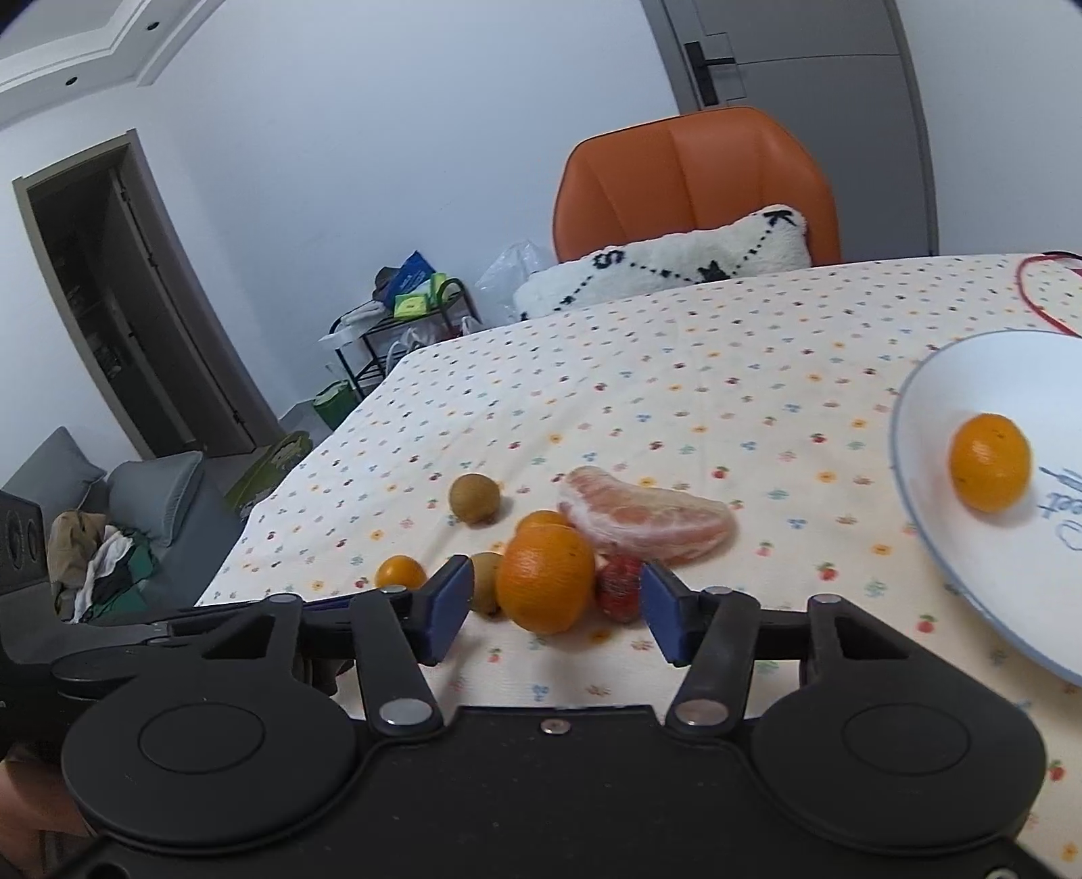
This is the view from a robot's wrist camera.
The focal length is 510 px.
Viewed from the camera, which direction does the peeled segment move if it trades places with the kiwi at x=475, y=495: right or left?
left
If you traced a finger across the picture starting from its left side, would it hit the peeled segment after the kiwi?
yes
